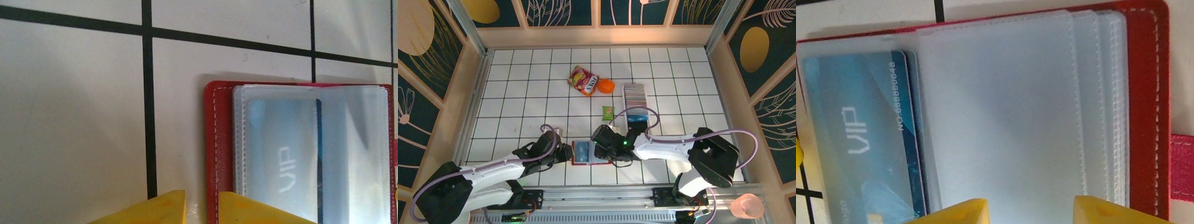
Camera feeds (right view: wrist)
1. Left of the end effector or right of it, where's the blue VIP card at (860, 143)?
Left.
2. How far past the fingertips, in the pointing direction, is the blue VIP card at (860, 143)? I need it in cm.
4.0 cm.
